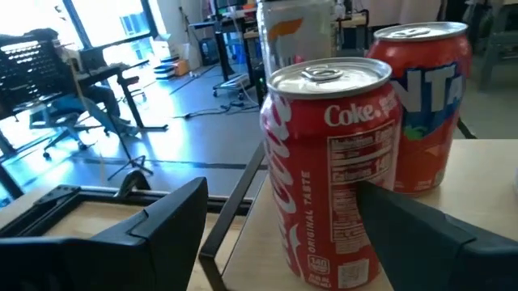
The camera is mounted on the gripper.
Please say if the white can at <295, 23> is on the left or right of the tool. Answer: right
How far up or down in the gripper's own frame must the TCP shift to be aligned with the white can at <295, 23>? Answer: up by 2.8 in
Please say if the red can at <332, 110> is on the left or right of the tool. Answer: right
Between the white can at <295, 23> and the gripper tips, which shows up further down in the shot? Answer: the gripper tips
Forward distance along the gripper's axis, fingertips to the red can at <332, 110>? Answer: 0.3 in
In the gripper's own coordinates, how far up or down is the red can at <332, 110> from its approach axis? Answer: up by 1.3 in
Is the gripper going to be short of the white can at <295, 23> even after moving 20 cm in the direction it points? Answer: no
